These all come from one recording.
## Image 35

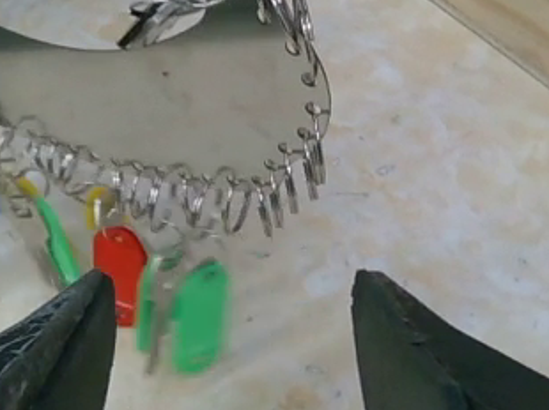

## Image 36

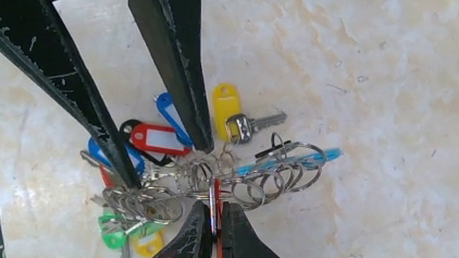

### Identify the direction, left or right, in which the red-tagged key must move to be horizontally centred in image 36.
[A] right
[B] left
A

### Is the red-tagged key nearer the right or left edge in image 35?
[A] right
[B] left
B

